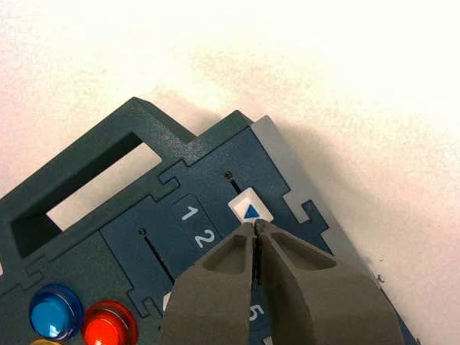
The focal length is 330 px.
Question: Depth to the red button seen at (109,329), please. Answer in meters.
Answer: Approximately 0.17 meters.

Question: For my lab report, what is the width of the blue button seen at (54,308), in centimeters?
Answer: Approximately 3 centimeters.

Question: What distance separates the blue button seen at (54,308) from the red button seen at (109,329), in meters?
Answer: Approximately 0.03 meters.

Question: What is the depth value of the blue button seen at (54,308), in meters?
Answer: Approximately 0.18 meters.

